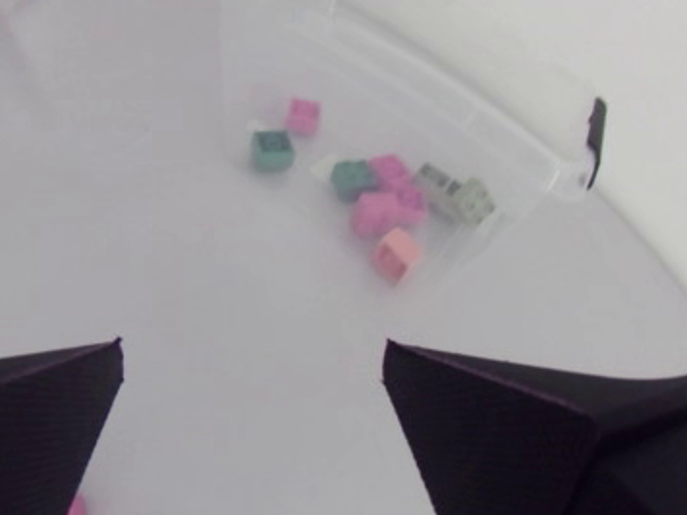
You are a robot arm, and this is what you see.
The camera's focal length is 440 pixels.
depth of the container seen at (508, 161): 0.207m.
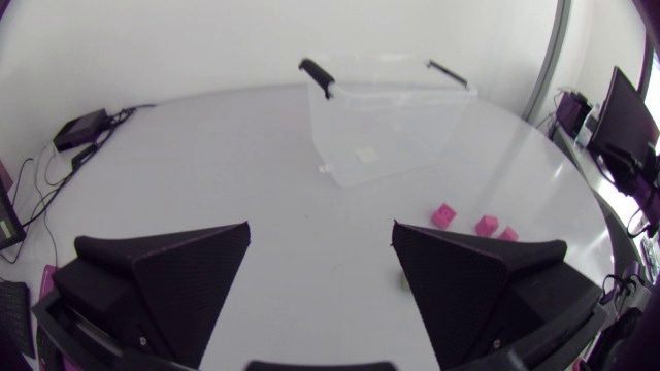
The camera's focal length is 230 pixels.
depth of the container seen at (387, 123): 0.308m.
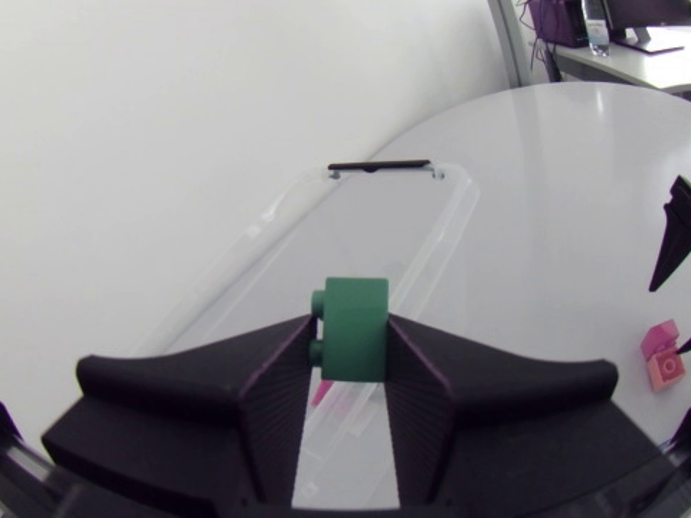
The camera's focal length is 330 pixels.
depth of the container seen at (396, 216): 0.515m.
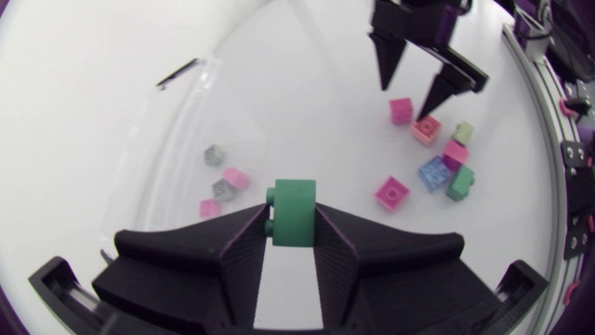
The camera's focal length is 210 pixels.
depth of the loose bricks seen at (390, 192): 0.221m.
